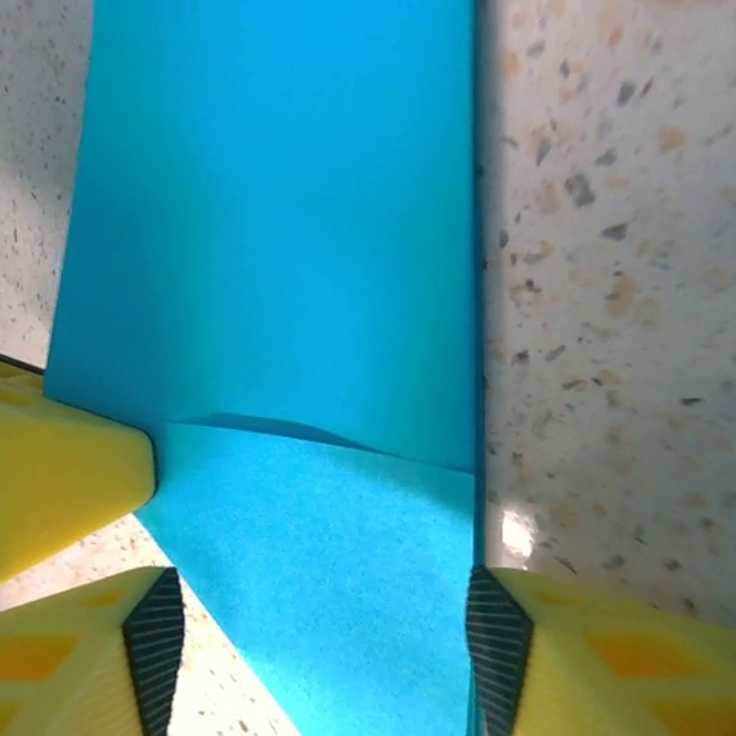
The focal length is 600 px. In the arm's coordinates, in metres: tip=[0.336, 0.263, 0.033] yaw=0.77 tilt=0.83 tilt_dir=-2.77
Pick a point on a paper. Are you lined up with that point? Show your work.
Paper: at (284, 230)
Spot straight below the gripper: (403, 554)
Error right in the picture ~ -0.026 m
Error up in the picture ~ 0.057 m
Picture right, in the arm's axes = (cos(yaw), sin(yaw)) = (cos(0.77), sin(0.77)) = (0.718, 0.696)
Picture up, in the arm's axes = (-sin(yaw), cos(yaw)) = (-0.696, 0.718)
Move = error right * picture right + error up * picture up = -0.026 * (0.718, 0.696) + 0.057 * (-0.696, 0.718) = (-0.058, 0.023) m
Goal = tip + move = (0.336, 0.263) + (-0.058, 0.023) = (0.278, 0.286) m
Length of the move = sqrt((-0.058)**2 + 0.023**2) = 0.062 m
Lined up (within 0.02 m)? 0.062 >= 0.02, so no
